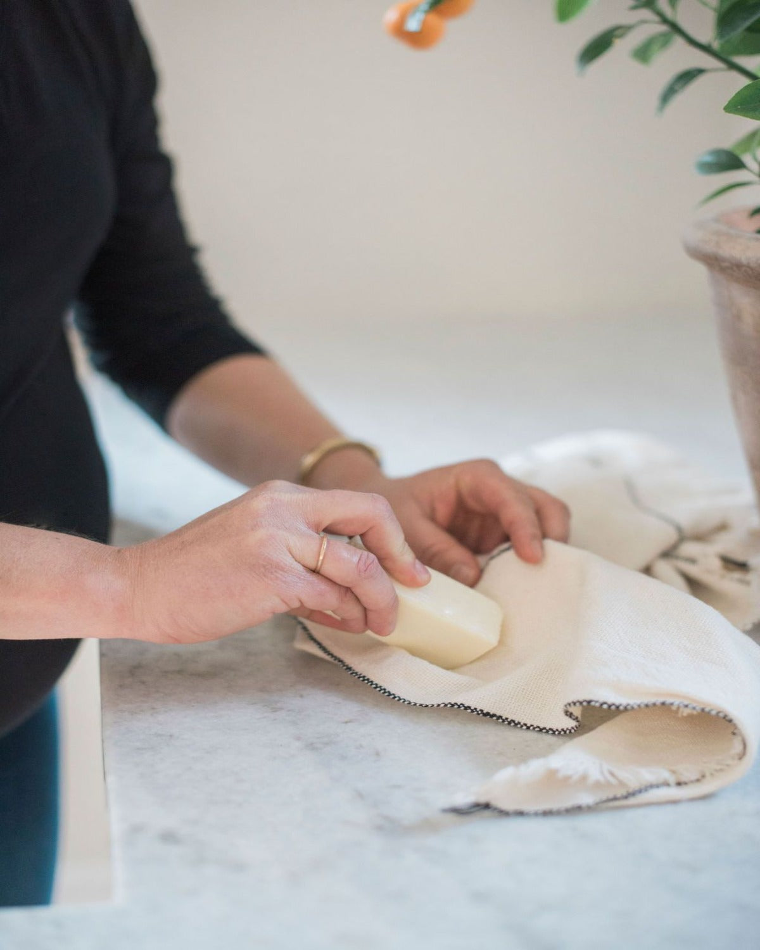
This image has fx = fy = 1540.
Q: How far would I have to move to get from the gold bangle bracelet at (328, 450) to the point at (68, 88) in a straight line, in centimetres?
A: 33.7
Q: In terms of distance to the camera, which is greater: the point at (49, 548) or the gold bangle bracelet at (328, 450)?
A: gold bangle bracelet at (328, 450)
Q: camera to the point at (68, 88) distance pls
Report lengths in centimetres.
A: 116.3
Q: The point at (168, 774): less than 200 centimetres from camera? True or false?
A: true
